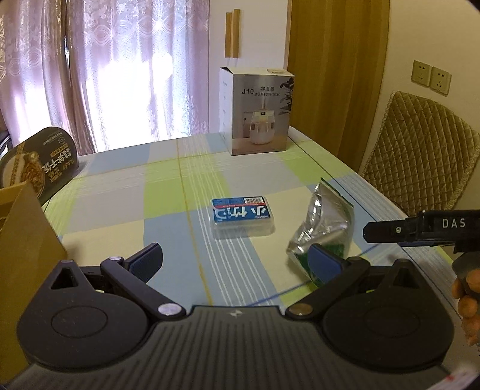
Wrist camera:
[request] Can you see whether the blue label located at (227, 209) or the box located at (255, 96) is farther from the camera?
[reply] The box.
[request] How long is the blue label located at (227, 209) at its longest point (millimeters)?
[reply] About 74 mm.
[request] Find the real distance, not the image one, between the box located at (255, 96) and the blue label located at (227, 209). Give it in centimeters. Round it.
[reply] About 25 cm.
